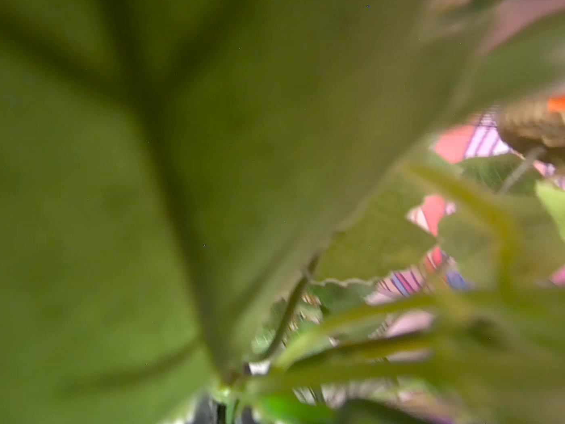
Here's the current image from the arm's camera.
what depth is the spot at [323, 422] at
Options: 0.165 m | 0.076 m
0.076 m
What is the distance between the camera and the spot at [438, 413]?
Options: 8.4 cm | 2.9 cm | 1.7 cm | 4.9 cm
8.4 cm
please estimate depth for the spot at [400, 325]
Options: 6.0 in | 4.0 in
4.0 in
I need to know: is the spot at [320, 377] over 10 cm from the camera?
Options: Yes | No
No
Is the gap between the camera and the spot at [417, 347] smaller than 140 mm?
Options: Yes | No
Yes
